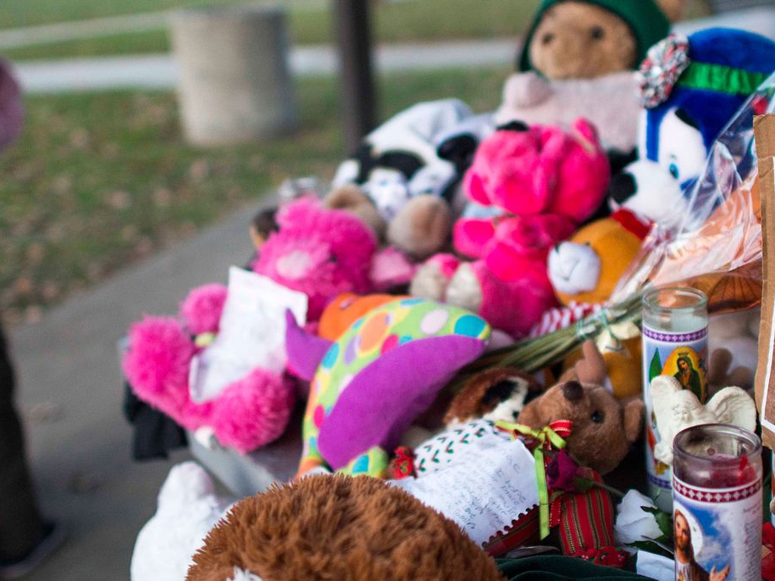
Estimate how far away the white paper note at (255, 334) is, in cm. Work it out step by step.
Endpoints: (256, 272), (202, 402)
Real size: about 28.4 cm
Apparent size = sqrt((256 - 202)^2 + (402 - 272)^2) = 141 px
Focal length: about 1000 px
Distance from the camera = focal length * real size / apparent size = 1000 * 28.4 / 141 = 201.4 cm
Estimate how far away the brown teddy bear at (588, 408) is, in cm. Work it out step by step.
Endpoints: (596, 345), (519, 424)
Real size: about 15.8 cm
Apparent size = sqrt((596 - 519)^2 + (424 - 345)^2) = 110 px
Distance from the camera = focal length * real size / apparent size = 1000 * 15.8 / 110 = 143.6 cm
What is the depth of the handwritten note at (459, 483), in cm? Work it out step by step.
Endpoints: (426, 441), (529, 513)
Real size: about 16.4 cm
Apparent size = sqrt((529 - 426)^2 + (513 - 441)^2) = 126 px
Distance from the camera = focal length * real size / apparent size = 1000 * 16.4 / 126 = 130.2 cm
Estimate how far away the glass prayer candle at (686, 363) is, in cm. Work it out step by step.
Endpoints: (666, 288), (666, 498)
Real size: about 28.6 cm
Apparent size = 498 - 288 = 210 px
Distance from the camera = focal length * real size / apparent size = 1000 * 28.6 / 210 = 136.2 cm
